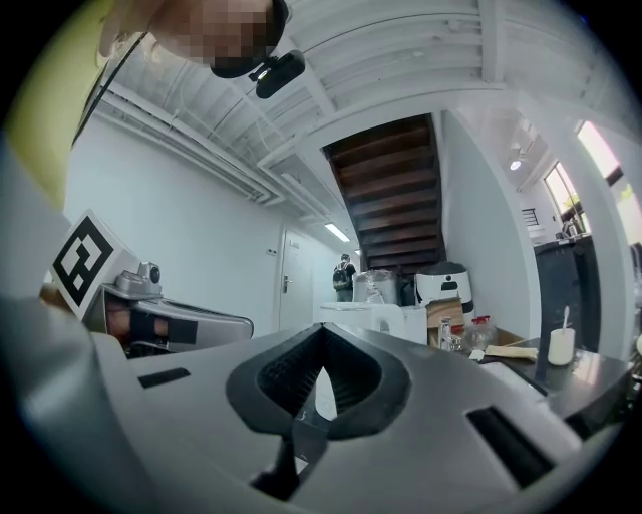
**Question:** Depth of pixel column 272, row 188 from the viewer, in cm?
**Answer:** Looks like 214.2 centimeters.

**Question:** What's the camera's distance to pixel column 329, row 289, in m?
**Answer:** I'd estimate 4.053 meters.

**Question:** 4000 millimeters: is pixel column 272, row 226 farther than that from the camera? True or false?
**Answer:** false

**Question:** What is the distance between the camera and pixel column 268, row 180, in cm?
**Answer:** Around 217.6 centimeters.

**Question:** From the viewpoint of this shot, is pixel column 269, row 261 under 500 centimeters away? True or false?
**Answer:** true

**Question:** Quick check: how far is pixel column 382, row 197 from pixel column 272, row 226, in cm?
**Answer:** That's roughly 194.3 centimeters.

